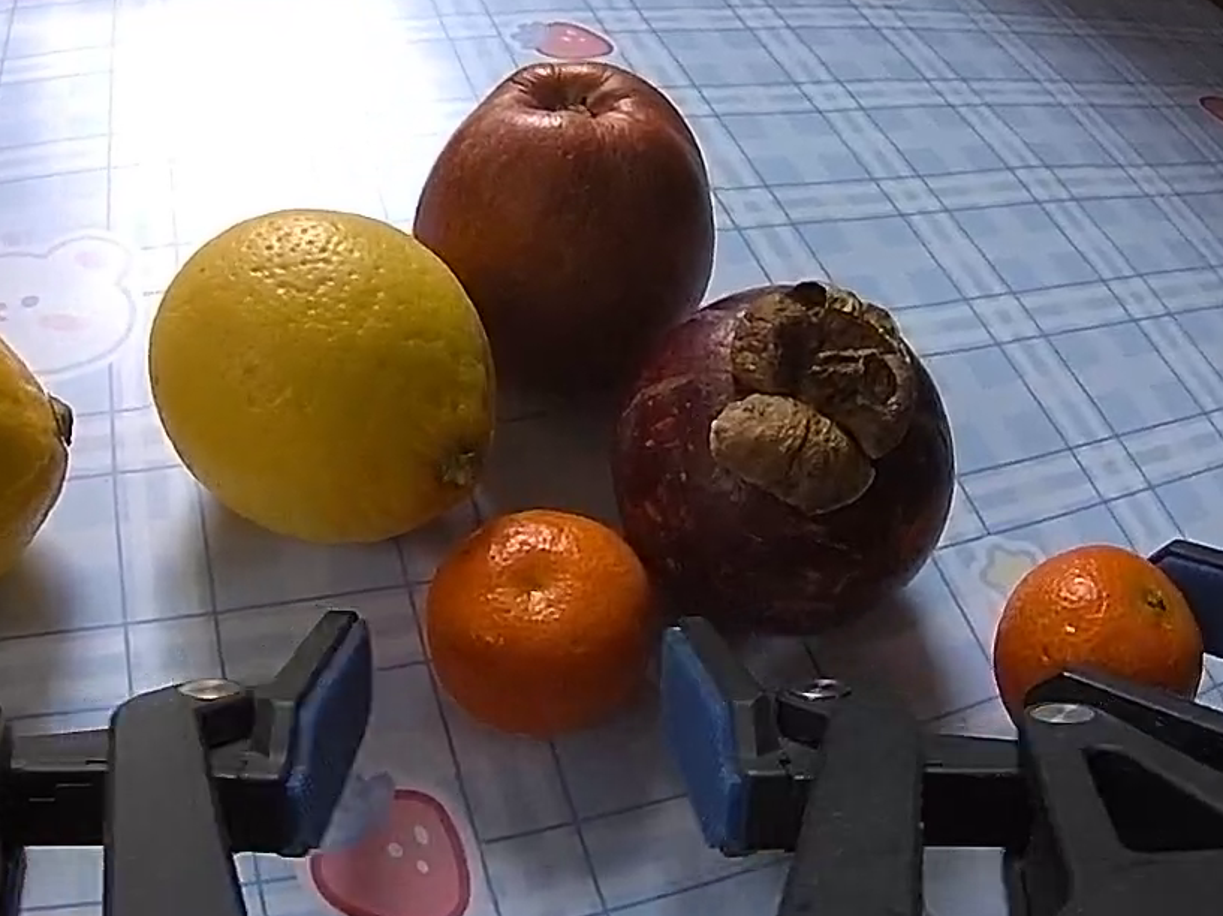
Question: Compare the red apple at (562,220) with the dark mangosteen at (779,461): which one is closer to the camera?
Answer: dark mangosteen

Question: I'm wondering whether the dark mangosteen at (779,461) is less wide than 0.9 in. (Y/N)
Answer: N

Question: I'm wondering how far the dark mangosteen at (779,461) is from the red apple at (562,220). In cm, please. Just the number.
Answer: 6

